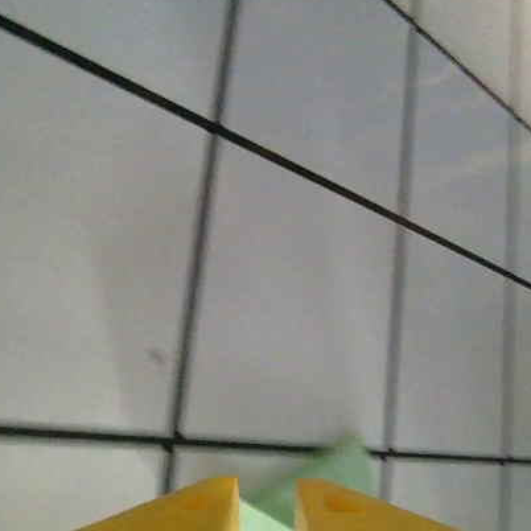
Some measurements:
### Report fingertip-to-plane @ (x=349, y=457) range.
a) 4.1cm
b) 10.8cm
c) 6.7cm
b

